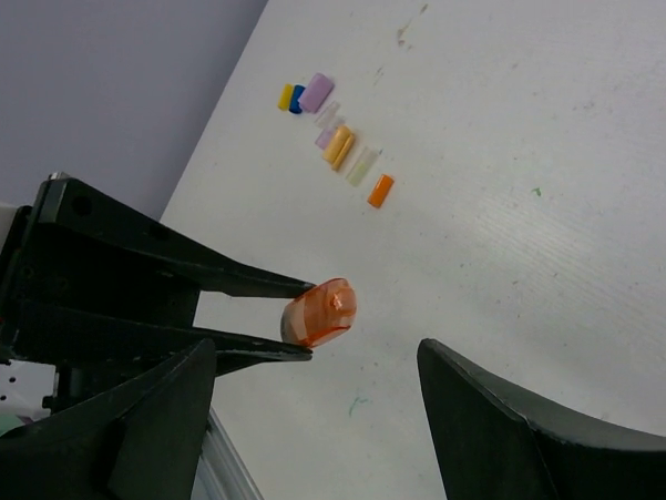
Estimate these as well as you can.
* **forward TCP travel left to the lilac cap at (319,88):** 393 mm
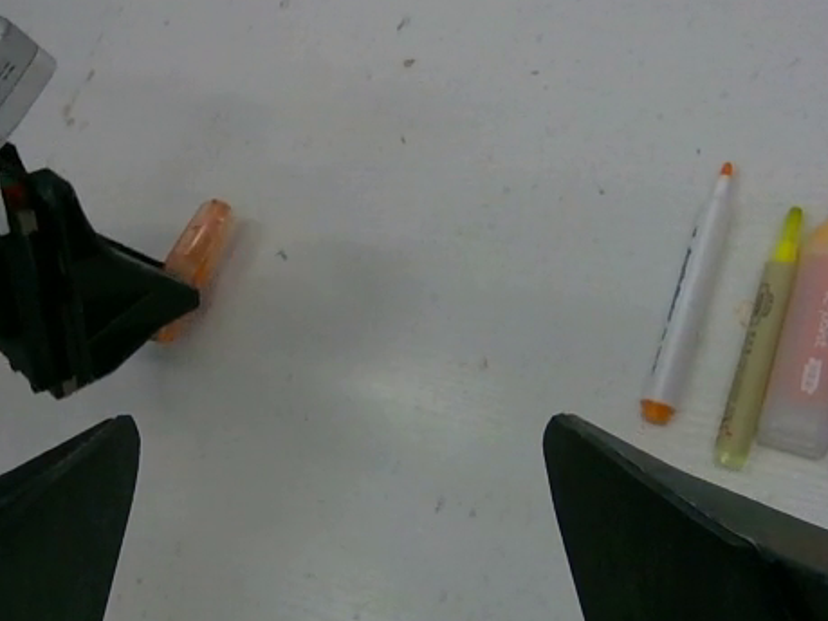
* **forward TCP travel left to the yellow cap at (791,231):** 119 mm
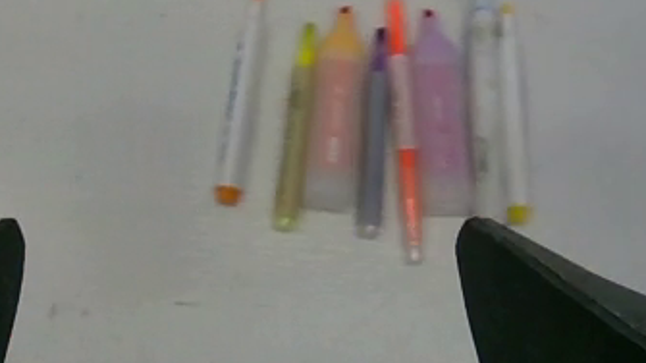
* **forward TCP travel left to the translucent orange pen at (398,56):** 184 mm
